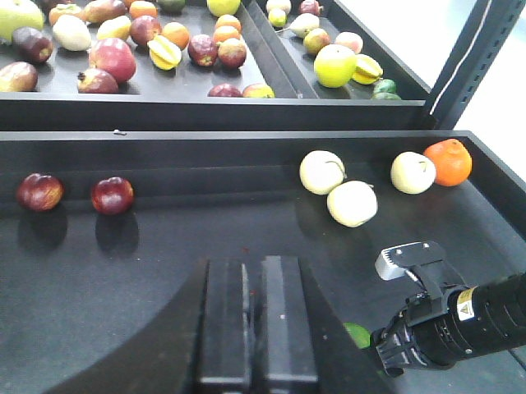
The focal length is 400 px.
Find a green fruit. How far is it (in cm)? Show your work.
Pixel: (384, 85)
Edge pixels: (374, 86), (395, 85)
Apparent size = √((395 - 374)² + (86 - 85)²) = 21 px
Actual size ≈ 5.4 cm
Depth = focal length × actual size / apparent size = 400 × 5.4 / 21 = 102.9 cm
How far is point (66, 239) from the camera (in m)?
0.617
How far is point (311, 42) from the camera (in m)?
1.211
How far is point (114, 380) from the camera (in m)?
0.064
